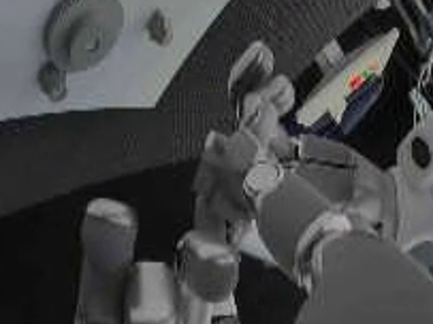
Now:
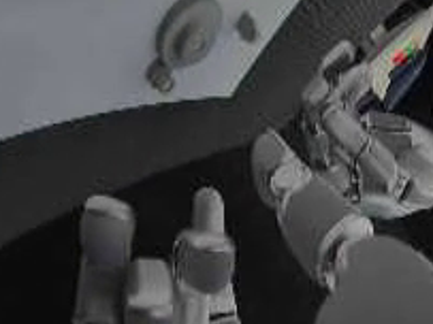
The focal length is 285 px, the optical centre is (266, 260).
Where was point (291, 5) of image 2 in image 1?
[216, 6]
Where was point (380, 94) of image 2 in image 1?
[337, 118]
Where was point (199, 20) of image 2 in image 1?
[91, 16]
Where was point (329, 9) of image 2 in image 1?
[267, 16]
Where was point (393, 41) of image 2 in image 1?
[351, 64]
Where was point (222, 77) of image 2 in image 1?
[135, 84]
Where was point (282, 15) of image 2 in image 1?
[208, 18]
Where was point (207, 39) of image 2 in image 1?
[103, 39]
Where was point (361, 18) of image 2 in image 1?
[308, 30]
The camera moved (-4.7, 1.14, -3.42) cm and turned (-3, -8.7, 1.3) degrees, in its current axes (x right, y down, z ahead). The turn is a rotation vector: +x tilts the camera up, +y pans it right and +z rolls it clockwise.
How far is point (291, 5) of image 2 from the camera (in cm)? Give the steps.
In image 1: (216, 6)
Lens distortion: too large to triangulate
Depth by eye ≈ 27.5 cm
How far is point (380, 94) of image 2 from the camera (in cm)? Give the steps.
In image 1: (337, 118)
Lens distortion: too large to triangulate
Depth by eye ≈ 155.6 cm
